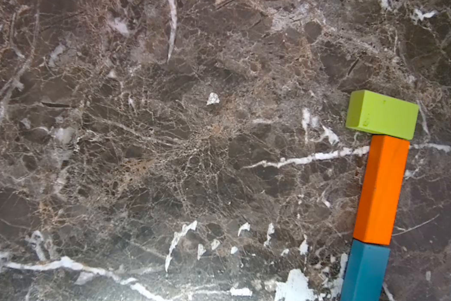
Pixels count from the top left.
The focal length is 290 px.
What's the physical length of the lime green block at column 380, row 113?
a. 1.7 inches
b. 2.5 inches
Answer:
b
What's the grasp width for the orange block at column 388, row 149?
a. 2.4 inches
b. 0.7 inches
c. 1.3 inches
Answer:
c
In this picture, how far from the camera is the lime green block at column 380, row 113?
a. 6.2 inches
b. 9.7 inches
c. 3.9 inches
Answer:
b
